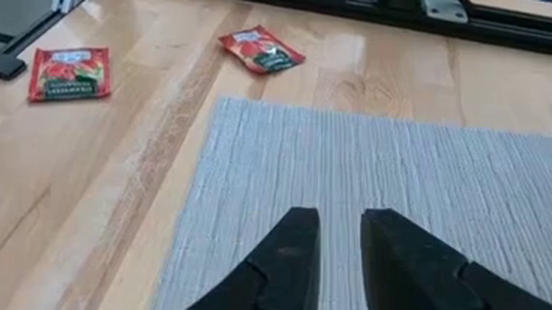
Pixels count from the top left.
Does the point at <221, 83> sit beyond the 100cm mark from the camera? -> no
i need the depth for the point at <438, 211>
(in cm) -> approximately 35.2cm
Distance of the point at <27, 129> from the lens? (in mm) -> approximately 378mm
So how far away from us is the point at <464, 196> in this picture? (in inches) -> approximately 14.4in
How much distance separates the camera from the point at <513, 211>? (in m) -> approximately 0.359m
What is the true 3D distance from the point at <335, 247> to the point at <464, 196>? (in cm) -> approximately 11.8cm
